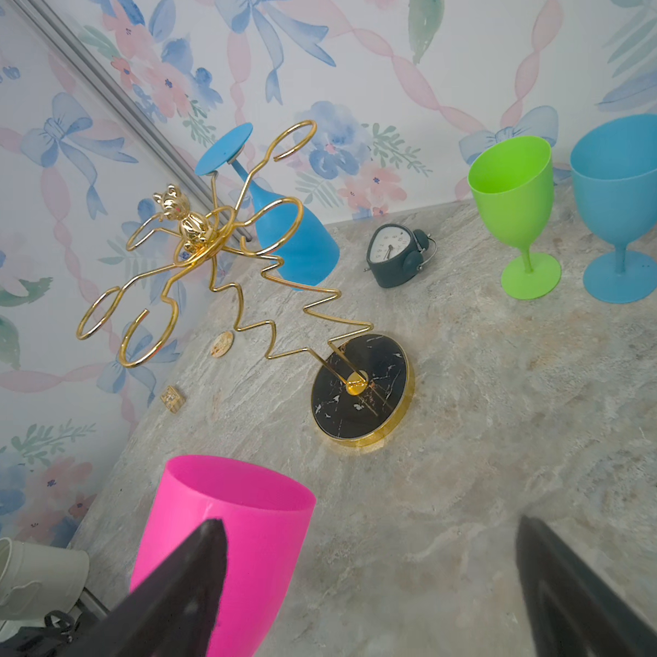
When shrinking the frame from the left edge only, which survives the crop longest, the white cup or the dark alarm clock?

the dark alarm clock

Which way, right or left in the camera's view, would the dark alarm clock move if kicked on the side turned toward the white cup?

right

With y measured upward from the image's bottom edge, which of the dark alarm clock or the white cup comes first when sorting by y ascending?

the white cup

